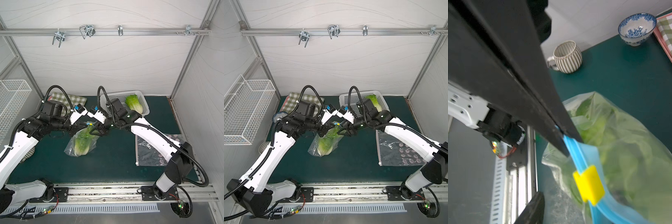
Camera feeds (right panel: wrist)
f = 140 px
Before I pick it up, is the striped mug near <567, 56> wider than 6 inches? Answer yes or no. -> no
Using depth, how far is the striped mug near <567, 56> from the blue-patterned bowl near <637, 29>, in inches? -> 10.6
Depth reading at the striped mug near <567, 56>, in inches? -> 19.4
